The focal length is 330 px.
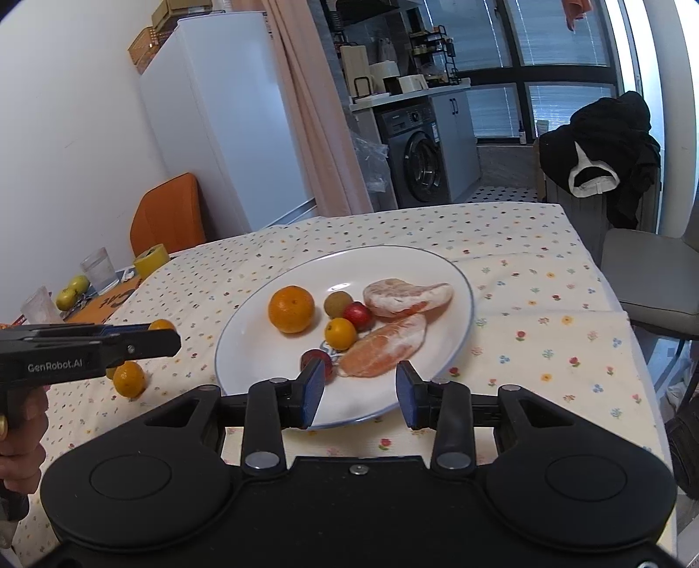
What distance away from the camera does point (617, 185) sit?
2.371ft

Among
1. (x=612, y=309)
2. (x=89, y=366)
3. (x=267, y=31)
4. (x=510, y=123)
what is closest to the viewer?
(x=89, y=366)

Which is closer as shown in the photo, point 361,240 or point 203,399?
point 203,399

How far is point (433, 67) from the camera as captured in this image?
7.299ft

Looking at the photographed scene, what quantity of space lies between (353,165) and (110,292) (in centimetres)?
104.1

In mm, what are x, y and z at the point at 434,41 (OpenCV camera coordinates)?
(600, -2016, 2028)

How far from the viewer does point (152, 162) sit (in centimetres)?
117.5

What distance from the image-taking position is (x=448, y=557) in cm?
3.4

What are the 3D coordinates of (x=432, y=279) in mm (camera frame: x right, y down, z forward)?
(61, -8, 269)

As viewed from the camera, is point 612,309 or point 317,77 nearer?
point 612,309

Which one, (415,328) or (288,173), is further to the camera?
(288,173)

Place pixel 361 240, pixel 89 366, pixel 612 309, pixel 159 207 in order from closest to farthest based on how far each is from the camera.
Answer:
pixel 89 366, pixel 612 309, pixel 361 240, pixel 159 207

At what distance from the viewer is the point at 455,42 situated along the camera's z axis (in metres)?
2.04

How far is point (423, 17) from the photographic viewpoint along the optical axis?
2.03m

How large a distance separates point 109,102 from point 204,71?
611 mm

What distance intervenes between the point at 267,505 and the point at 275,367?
226mm

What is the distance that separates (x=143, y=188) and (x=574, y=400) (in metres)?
1.59

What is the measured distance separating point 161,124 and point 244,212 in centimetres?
61.7

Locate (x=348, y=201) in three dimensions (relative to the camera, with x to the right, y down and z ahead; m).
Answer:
(-0.051, -0.371, 1.336)

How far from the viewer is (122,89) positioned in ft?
3.13

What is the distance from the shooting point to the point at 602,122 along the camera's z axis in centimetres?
70.0

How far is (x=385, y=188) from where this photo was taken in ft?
5.22

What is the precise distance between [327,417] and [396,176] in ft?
5.27
